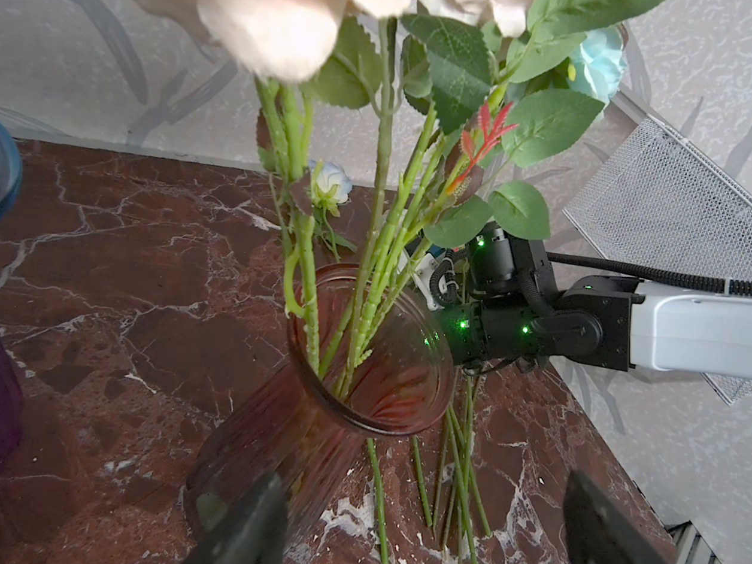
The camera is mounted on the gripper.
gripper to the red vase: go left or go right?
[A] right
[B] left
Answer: [B] left
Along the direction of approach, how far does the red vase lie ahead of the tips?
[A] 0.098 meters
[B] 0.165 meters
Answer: [A] 0.098 meters
